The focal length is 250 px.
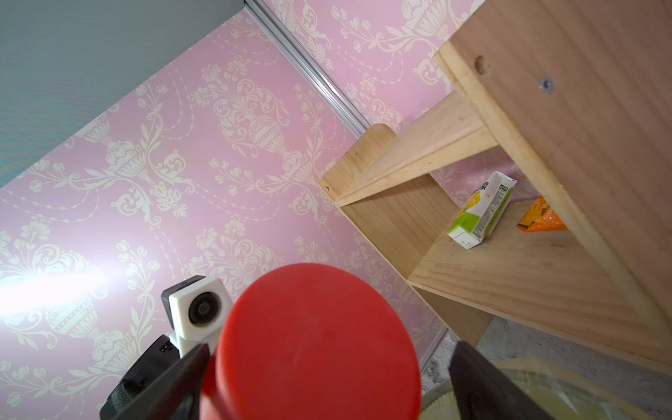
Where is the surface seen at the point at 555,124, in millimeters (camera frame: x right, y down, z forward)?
(128, -46, 153)

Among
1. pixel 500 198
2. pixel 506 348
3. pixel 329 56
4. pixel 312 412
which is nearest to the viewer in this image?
pixel 312 412

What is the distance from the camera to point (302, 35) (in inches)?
25.99

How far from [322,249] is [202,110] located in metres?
0.451

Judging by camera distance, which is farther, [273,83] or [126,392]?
[273,83]

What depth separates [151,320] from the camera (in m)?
0.553

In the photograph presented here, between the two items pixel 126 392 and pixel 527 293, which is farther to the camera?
pixel 527 293

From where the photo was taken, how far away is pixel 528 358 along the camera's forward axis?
20.4 cm

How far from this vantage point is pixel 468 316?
57.2 centimetres

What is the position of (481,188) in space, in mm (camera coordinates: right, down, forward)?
(262, -36, 469)

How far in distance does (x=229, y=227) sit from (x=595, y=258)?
0.622 meters

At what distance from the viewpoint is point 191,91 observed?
2.044ft

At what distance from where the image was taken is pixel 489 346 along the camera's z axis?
546 mm

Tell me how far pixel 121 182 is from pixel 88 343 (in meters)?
0.328

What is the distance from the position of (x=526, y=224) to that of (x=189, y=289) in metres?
0.409

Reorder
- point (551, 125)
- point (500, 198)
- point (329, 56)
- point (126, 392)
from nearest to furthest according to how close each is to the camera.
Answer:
point (551, 125)
point (126, 392)
point (500, 198)
point (329, 56)

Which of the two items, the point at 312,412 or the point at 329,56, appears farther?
the point at 329,56

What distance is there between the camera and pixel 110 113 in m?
0.569

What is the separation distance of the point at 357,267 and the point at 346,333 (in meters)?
0.633

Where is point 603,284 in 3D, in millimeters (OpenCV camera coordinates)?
(264, 69, 261)

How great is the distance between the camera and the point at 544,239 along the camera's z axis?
35.2 centimetres

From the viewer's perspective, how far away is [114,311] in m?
0.535

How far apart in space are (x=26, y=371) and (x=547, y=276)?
0.915 meters
